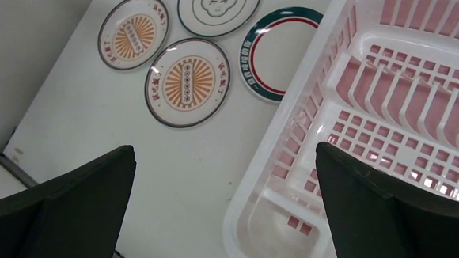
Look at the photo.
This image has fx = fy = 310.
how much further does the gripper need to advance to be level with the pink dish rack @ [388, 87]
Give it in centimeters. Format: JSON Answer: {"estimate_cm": 21.3}
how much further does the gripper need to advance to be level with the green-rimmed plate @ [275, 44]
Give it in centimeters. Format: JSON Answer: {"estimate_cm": 36.5}
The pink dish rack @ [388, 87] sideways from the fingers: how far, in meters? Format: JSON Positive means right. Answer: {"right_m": 0.214}
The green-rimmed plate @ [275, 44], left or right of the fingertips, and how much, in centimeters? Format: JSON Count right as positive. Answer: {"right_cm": 7.8}
